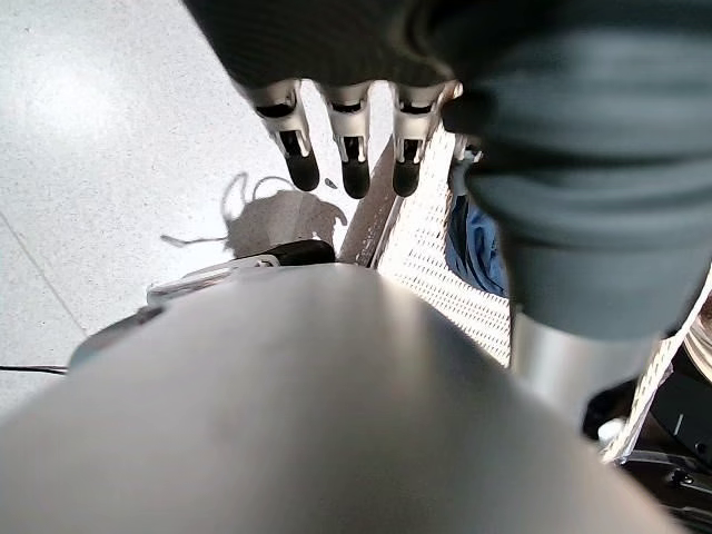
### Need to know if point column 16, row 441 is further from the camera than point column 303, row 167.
no

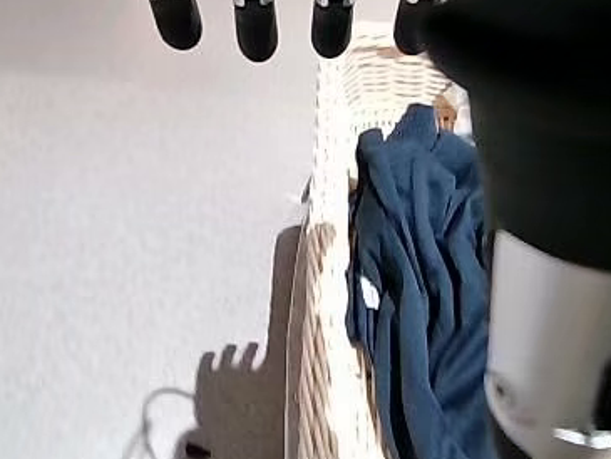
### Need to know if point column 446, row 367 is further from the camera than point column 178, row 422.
no

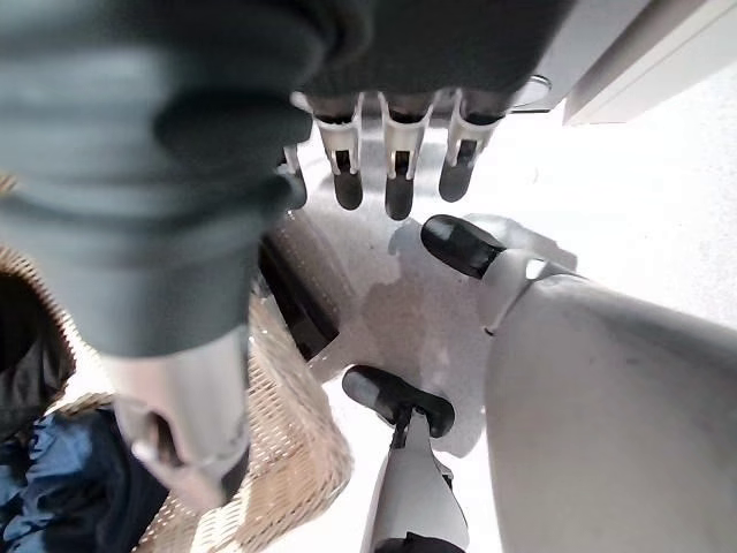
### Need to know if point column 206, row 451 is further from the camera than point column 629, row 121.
no

